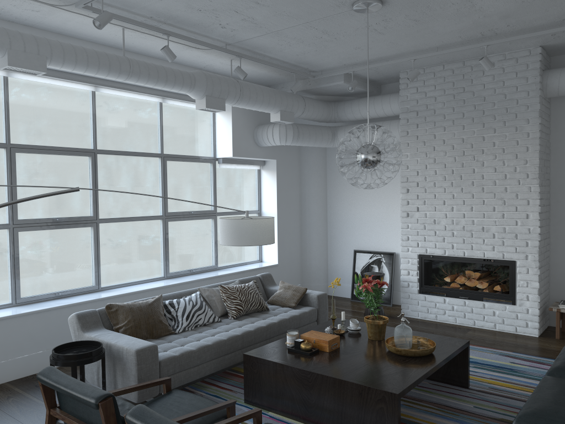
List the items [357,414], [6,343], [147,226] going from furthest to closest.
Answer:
1. [147,226]
2. [6,343]
3. [357,414]

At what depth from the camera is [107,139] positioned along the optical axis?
75.1 ft

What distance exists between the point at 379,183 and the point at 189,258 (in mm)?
23195

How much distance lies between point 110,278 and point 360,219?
56.5 ft

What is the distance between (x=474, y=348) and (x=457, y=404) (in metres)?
1.48

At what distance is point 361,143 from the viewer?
13.3ft

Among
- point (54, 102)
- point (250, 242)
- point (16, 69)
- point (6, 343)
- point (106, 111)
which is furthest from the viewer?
point (106, 111)

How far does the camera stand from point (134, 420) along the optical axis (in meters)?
2.13

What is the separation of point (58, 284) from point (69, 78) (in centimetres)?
1684

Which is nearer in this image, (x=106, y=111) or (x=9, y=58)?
(x=9, y=58)

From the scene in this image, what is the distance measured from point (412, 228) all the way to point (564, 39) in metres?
2.68

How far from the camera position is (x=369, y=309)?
21.1 ft

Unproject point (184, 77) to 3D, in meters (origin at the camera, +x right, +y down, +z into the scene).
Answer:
(-1.01, -1.39, 5.05)

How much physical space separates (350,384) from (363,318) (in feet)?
10.6

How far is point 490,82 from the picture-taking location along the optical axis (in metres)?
5.70

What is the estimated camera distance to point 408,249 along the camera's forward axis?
6.41 meters

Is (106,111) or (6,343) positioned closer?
(6,343)

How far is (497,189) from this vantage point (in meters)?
5.68

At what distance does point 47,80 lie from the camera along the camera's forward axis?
16.3 ft

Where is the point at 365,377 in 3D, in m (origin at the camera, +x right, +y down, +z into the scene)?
(0.56, 1.11, 3.29)

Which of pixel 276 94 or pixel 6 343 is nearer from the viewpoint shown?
pixel 6 343

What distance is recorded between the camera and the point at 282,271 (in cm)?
750

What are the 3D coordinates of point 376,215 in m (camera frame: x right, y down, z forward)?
(1.41, 0.05, 7.33)
